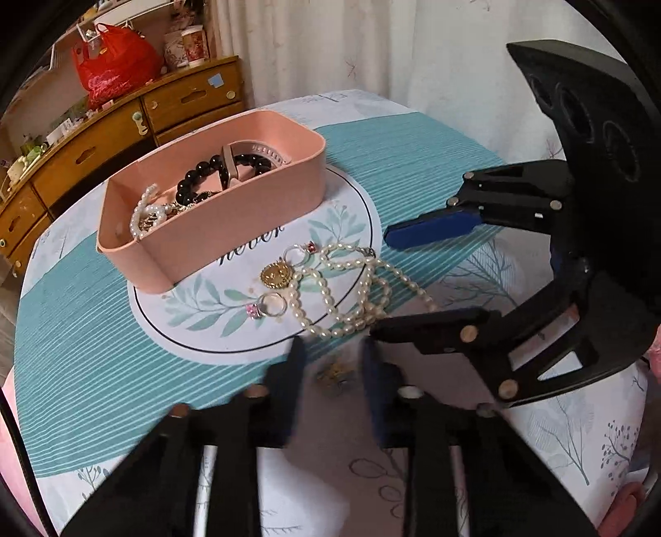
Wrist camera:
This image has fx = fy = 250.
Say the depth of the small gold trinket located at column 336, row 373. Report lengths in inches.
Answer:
about 4.8 in
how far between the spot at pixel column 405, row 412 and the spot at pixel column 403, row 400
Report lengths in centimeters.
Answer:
about 0.4 cm
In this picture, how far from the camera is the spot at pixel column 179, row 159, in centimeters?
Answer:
about 19.4 cm
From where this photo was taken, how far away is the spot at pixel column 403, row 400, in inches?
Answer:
about 2.9 in
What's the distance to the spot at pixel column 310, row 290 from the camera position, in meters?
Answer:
about 0.149 m
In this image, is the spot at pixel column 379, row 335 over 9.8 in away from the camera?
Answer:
no
